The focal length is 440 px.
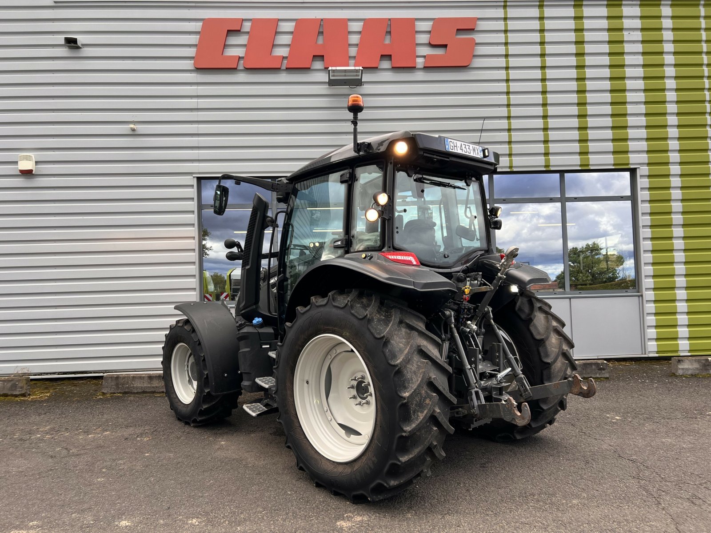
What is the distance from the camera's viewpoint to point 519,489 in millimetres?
2721

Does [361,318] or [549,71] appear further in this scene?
[549,71]

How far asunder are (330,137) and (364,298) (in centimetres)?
406

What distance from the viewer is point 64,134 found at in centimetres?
597

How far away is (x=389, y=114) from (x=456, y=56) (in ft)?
4.02

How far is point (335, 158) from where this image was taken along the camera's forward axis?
3270 millimetres

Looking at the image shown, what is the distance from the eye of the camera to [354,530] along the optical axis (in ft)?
7.57

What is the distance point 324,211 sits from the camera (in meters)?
3.49

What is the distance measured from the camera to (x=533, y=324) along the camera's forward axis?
3.37 meters

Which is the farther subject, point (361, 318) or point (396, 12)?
point (396, 12)

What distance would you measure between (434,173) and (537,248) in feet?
13.1

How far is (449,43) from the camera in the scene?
245 inches

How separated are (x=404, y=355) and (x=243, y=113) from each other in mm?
4871

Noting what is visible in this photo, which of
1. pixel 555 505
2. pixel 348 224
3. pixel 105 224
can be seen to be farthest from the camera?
pixel 105 224

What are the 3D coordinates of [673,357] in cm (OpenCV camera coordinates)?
(404, 115, 564)

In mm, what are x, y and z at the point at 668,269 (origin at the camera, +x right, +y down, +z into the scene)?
(4421, 47, 6289)

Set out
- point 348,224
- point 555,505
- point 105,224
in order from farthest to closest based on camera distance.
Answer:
point 105,224 → point 348,224 → point 555,505

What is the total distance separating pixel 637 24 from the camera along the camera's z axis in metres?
6.38

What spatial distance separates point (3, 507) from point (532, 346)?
11.8ft

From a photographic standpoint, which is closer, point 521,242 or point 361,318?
point 361,318

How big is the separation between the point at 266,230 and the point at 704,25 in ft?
23.0

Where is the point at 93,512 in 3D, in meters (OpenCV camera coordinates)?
(-1.51, 1.42, 2.57)

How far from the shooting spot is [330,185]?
3434mm
